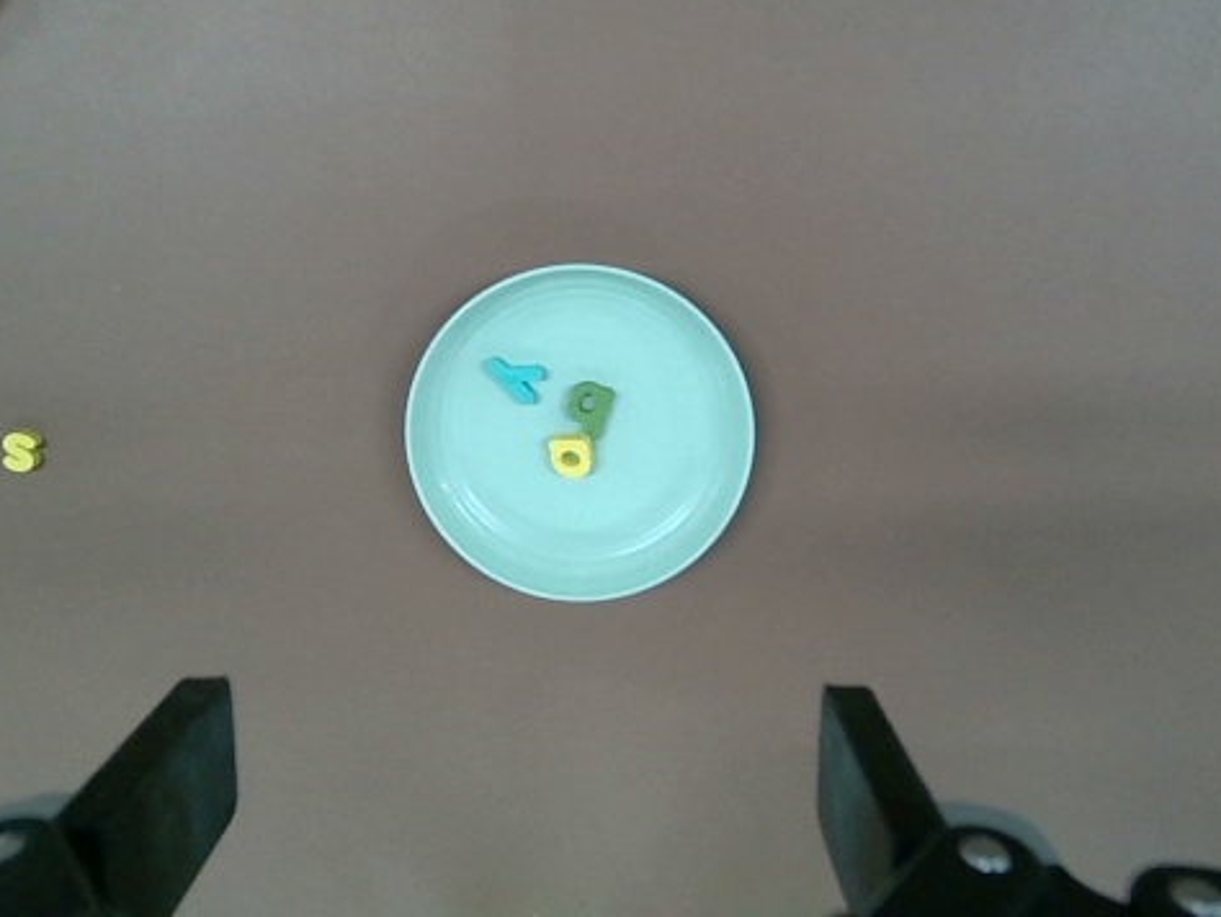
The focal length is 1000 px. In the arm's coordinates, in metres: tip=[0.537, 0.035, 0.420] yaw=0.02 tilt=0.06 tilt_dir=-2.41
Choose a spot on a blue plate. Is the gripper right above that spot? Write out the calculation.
Blue plate: pixel (598, 513)
Going straight down, the gripper lands at: (608, 336)
Offset right in the picture ≈ -0.006 m
Offset up in the picture ≈ -0.108 m
Picture right, in the arm's axes = (cos(yaw), sin(yaw)) = (cos(0.02), sin(0.02)) = (1.000, 0.020)
Picture up, in the arm's axes = (-sin(yaw), cos(yaw)) = (-0.020, 1.000)
Move = offset right * picture right + offset up * picture up = -0.006 * (1.000, 0.020) + (-0.108) * (-0.020, 1.000) = (-0.004, -0.108) m
Goal = tip + move = (0.537, 0.035) + (-0.004, -0.108) = (0.533, -0.073) m
Distance to move = sqrt((-0.004)^2 + (-0.108)^2) = 0.108 m
Lined up (within 0.02 m)? 0.108 >= 0.02, so no
